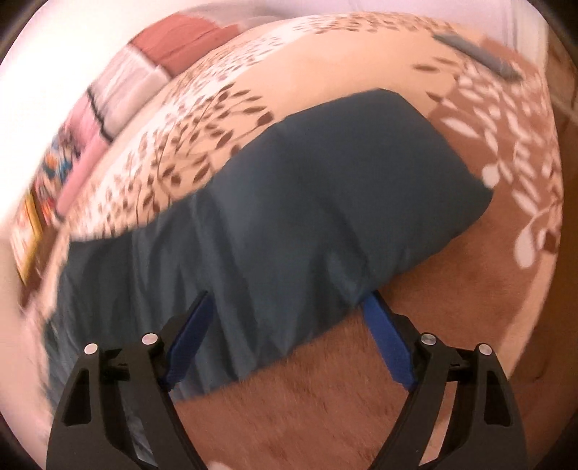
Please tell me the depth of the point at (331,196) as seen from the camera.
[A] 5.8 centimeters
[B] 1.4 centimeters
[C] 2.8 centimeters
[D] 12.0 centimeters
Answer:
[D] 12.0 centimeters
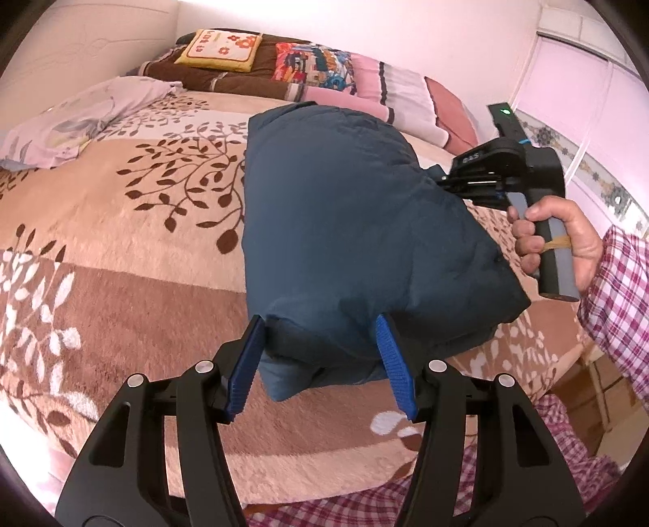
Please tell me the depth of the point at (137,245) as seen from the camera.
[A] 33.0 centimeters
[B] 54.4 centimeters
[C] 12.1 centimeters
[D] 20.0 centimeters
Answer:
[D] 20.0 centimeters
